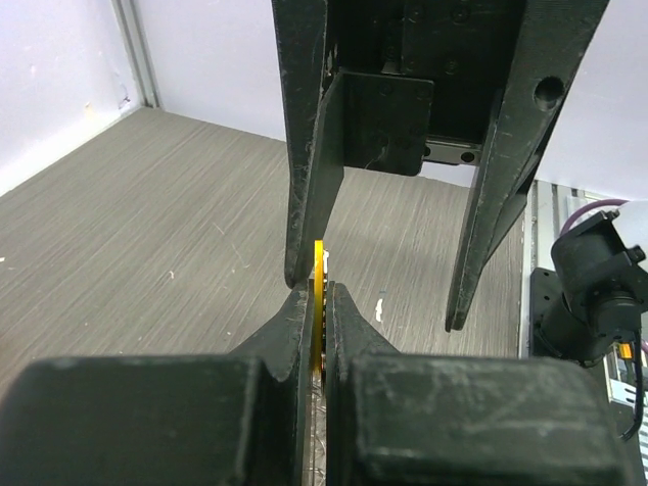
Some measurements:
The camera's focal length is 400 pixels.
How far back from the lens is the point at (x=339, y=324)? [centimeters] About 9.9 cm.
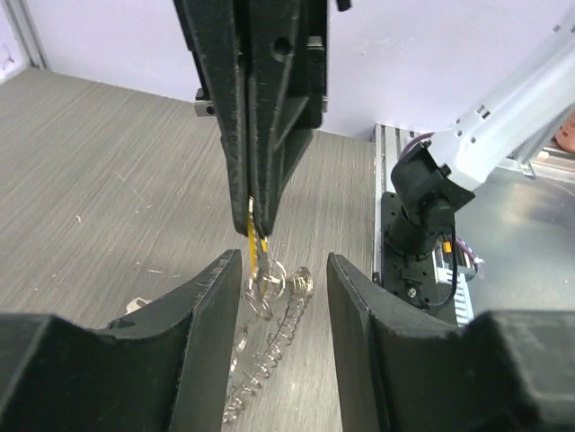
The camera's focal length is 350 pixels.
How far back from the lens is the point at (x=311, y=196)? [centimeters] About 55.2 cm.
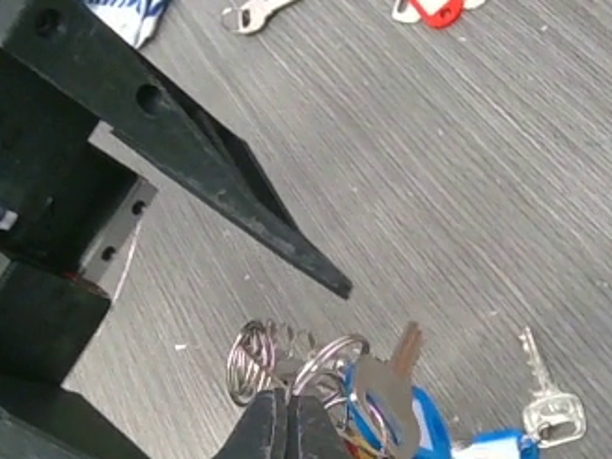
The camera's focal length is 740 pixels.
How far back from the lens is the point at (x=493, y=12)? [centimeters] About 39.9 cm.
